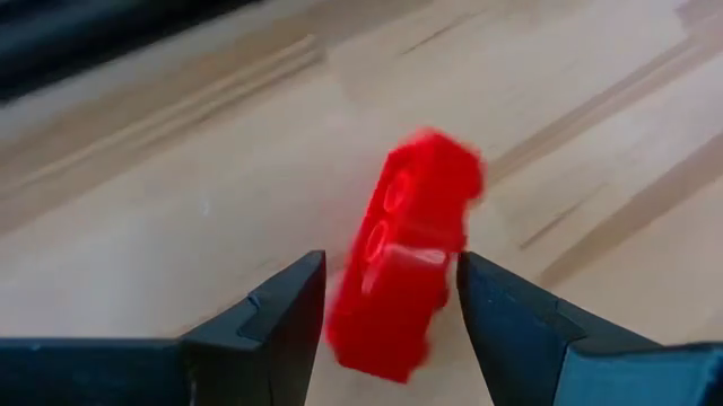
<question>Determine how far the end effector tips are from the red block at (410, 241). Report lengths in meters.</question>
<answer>0.017</answer>
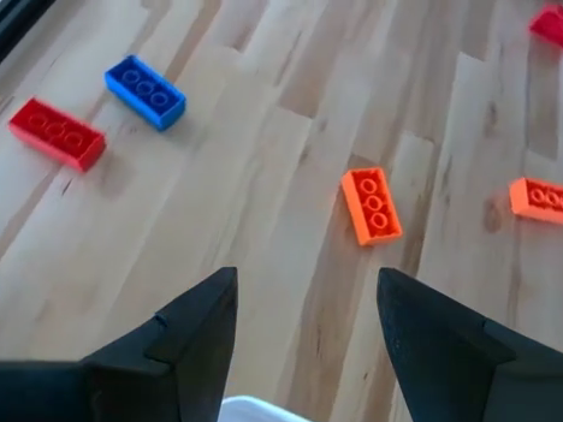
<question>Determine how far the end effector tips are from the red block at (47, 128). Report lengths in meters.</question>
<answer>0.288</answer>
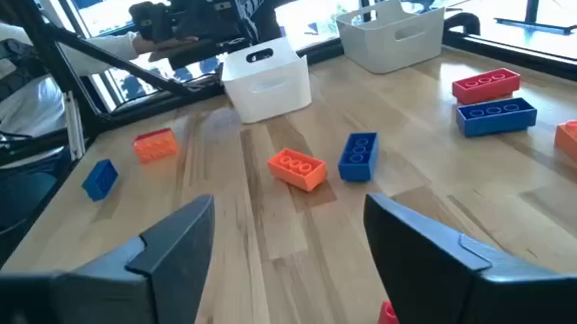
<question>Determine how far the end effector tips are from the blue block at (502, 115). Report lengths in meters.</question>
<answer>0.327</answer>
